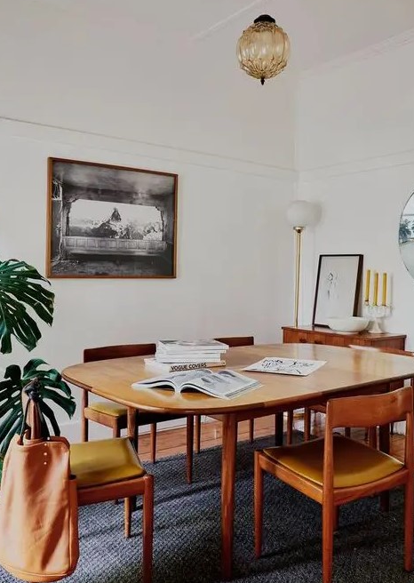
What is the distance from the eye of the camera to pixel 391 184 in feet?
13.5

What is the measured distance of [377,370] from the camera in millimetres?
2421

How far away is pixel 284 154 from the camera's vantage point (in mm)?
4749

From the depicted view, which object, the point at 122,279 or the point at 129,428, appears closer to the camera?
the point at 129,428

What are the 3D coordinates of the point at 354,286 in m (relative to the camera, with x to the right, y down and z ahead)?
(1.20, -0.04, 4.36)

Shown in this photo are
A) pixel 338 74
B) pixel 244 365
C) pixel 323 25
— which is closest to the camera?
pixel 244 365

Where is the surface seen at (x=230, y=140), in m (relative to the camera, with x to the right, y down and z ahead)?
(0.19, -1.23, 4.37)

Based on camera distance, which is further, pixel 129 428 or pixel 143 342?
pixel 143 342

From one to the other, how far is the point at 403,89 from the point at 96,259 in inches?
102

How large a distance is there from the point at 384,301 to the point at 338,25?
202 cm

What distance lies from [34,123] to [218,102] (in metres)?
1.54

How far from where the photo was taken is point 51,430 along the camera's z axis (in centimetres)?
348

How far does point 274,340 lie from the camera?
4757mm

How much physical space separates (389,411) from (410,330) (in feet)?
7.33

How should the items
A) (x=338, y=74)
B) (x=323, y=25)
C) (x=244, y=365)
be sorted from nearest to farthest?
(x=244, y=365) < (x=323, y=25) < (x=338, y=74)

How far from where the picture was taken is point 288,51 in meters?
2.34

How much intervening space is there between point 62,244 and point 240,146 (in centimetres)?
176

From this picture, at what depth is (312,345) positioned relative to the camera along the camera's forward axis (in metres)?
3.22

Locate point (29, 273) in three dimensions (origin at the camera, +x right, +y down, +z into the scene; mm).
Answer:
(-832, -85, 2517)

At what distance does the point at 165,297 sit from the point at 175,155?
107cm

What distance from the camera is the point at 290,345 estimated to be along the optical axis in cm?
319

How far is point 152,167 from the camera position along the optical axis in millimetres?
3937

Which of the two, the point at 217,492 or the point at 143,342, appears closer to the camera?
the point at 217,492
